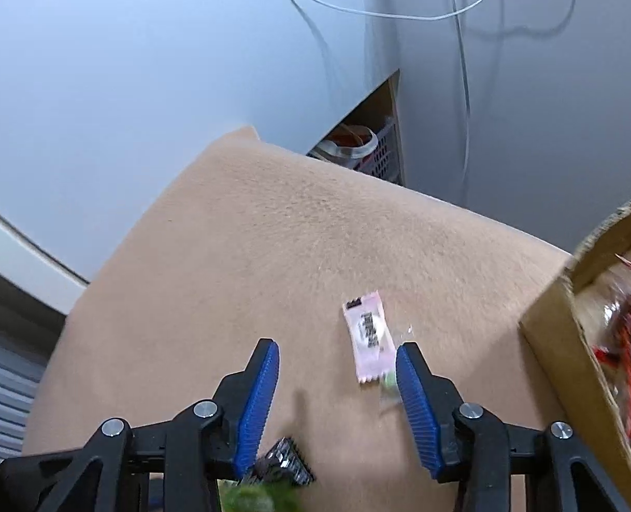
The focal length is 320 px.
how far away is the point at (411, 283) from the camera in this shot Answer: About 0.177 meters.
Could you tell me how far apart the point at (197, 325) and the point at (344, 227) really are? Answer: About 0.120 meters.
Answer this for the image: the point at (565, 237) closer to the camera than the point at (534, 341)? True or false? Answer: False.
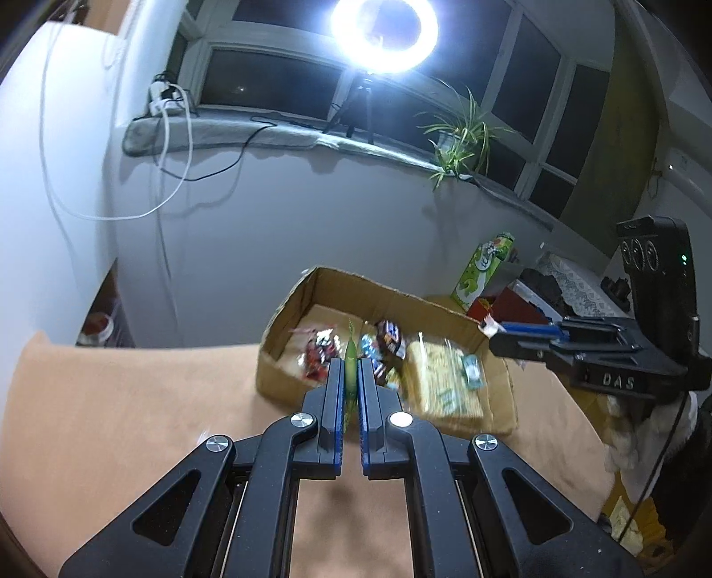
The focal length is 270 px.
how far away is the point at (177, 109) from the camera in this shot Answer: About 0.399 meters.
Could you tell me how far apart the point at (354, 471) and the point at (356, 211) really are? Answer: About 0.586 meters.
Answer this for the image: the point at (523, 109) closer to the camera than the point at (356, 211)? True or false? Answer: False.
